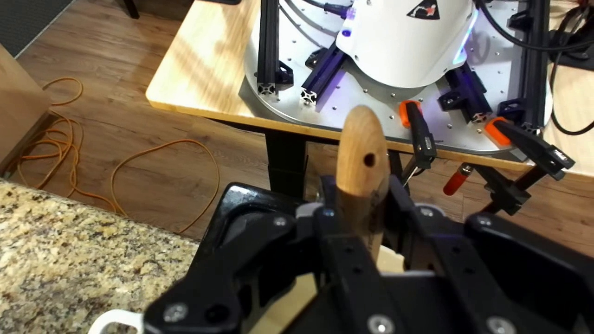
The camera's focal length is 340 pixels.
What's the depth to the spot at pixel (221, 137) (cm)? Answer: It's roughly 148.3 centimeters from the lens.
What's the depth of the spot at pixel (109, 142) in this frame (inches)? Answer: Somewhere near 57.4 inches.
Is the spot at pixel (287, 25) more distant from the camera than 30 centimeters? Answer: yep
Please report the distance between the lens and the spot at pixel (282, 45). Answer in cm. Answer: Maybe 52.5 centimeters.
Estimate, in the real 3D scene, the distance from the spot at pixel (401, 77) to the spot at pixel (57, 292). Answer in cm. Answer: About 48.9 centimeters apart.
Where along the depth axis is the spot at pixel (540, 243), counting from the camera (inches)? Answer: Depth: 4.2 inches.
